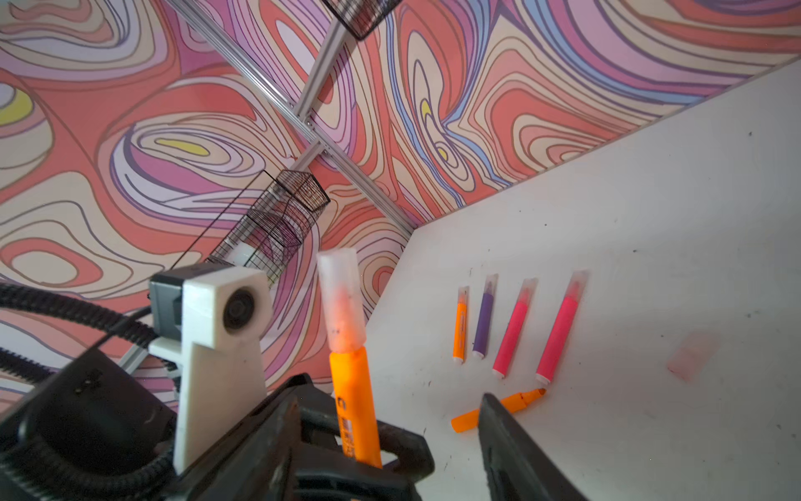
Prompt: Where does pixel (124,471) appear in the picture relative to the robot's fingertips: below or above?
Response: Pixel (124,471) appears below the robot's fingertips in the picture.

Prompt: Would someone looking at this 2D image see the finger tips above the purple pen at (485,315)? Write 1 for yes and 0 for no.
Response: 0.

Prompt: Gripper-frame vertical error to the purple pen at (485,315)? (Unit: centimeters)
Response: It's 18.1 cm down in the gripper's frame.

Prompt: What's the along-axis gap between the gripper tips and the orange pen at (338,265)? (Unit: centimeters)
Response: 3.0 cm or so.

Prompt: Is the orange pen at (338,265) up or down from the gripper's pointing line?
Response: Move the gripper up.

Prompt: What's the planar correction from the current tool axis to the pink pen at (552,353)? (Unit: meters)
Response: You'd move 0.185 m right and 0.144 m down.

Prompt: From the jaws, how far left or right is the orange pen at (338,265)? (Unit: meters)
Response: 0.016 m left, roughly.

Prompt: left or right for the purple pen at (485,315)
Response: I'm going with right.

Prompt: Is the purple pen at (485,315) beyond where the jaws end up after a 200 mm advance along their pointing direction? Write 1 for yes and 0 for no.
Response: 1

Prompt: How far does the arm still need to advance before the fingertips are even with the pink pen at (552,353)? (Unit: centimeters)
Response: 16.0 cm from the fingertips.

